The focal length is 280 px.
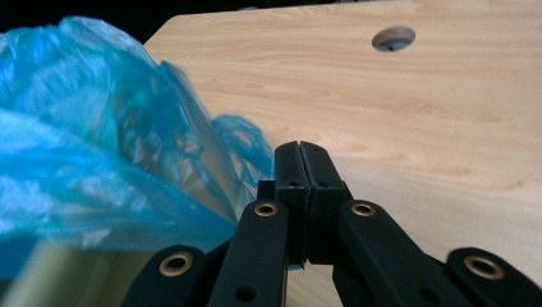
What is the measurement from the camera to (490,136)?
230 millimetres

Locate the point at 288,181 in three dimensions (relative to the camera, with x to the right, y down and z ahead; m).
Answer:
(0.006, 0.008, 0.085)

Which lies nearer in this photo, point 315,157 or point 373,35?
point 315,157

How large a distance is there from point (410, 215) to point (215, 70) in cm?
36.4

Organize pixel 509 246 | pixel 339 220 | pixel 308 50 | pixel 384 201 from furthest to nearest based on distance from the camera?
pixel 308 50
pixel 384 201
pixel 509 246
pixel 339 220

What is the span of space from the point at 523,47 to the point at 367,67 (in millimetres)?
143

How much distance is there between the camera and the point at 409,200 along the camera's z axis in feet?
0.74

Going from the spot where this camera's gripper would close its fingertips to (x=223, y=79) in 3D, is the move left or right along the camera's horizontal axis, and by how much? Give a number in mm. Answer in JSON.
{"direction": "left", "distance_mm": 82}

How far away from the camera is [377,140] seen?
26.9cm

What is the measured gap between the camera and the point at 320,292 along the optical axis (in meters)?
0.21

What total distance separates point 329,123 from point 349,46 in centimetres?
13.0

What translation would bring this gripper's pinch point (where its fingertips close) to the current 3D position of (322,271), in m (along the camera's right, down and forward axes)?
(0.033, 0.085, 0.107)

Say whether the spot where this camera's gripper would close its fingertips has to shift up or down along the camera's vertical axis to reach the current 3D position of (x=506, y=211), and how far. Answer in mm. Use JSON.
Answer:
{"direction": "down", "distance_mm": 33}

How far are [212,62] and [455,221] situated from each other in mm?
418

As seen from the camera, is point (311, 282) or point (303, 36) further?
point (303, 36)

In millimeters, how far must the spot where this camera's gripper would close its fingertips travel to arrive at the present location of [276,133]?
214

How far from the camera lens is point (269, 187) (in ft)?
0.32

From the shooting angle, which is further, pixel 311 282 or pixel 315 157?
pixel 311 282

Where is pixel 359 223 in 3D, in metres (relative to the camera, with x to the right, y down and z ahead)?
(0.022, 0.017, 0.069)

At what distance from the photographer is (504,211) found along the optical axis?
196 mm

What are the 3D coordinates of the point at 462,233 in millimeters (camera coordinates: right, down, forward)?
(139, 57, 199)

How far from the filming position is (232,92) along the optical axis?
406mm

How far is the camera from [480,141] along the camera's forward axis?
9.09 inches

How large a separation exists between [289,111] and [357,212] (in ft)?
0.89

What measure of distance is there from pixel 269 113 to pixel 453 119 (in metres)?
0.20

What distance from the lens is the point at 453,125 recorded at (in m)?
0.25

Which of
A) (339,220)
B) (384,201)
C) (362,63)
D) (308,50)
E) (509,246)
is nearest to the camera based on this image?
(339,220)
